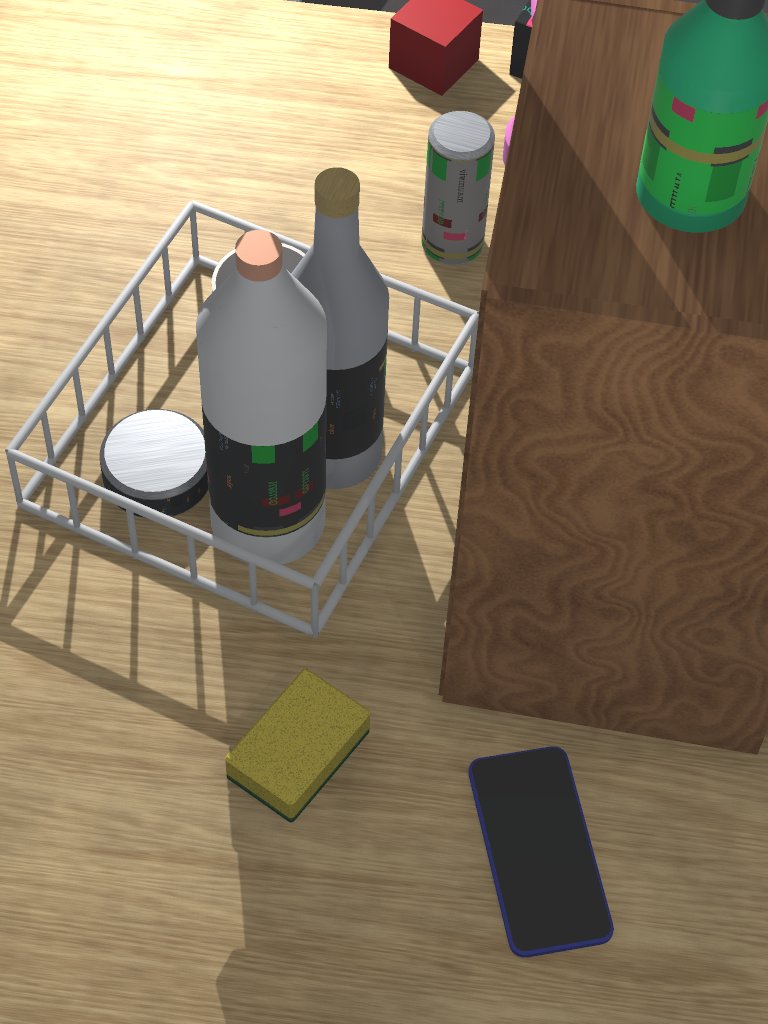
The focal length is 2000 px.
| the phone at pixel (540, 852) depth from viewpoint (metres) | 1.38 |
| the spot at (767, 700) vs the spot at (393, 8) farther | spot at (393, 8) |
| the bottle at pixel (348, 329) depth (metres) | 1.40 |
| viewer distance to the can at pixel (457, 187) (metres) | 1.60 |
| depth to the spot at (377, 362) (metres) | 1.45 |
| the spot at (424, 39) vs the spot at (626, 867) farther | spot at (424, 39) |
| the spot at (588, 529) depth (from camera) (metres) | 1.24 |
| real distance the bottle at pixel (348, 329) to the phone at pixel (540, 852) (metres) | 0.39 |
